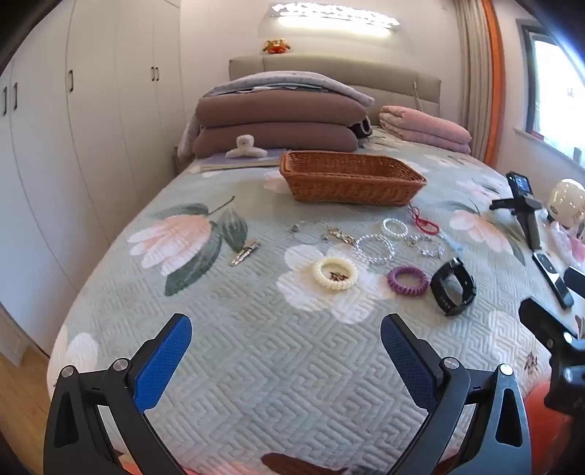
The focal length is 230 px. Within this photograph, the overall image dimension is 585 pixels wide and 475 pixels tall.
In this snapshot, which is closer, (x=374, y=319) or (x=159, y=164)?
(x=374, y=319)

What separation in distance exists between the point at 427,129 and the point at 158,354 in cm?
163.1

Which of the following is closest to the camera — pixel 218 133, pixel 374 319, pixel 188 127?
pixel 374 319

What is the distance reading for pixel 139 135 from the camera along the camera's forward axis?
113.1 cm

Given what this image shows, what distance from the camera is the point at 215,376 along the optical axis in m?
0.173

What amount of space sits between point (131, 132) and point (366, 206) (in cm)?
147.0

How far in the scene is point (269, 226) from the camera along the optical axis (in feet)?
1.180

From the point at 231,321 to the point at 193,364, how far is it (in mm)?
61

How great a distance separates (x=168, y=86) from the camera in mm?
1310

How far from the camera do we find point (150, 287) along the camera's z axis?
10.03 inches

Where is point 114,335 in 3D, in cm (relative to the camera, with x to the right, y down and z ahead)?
(-20.3, 10.0, 19.2)

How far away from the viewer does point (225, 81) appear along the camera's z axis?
1.546 m

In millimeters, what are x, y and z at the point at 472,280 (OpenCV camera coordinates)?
(234, 39, 213)

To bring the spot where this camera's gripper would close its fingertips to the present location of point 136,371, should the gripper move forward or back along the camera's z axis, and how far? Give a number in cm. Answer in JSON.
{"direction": "back", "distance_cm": 7.3}

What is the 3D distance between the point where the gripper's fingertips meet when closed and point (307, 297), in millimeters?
117

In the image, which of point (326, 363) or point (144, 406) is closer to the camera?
point (144, 406)

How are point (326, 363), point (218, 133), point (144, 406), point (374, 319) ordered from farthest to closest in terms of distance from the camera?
point (218, 133)
point (374, 319)
point (326, 363)
point (144, 406)

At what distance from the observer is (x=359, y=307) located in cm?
23.1

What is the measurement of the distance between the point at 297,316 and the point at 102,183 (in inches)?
50.38

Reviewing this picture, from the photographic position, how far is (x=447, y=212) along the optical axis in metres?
0.404

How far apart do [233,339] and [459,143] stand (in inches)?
69.48

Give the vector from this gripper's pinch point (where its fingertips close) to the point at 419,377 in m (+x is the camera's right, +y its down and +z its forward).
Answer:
(0.050, 0.013, -0.066)

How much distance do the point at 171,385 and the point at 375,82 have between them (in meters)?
2.125

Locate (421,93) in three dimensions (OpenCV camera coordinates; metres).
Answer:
(1.190, -1.403, 1.393)

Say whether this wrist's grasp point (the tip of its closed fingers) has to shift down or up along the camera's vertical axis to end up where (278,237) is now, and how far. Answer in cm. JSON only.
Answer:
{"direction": "up", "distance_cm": 5.3}

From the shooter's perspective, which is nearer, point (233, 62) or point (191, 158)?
point (191, 158)

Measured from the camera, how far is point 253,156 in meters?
0.656
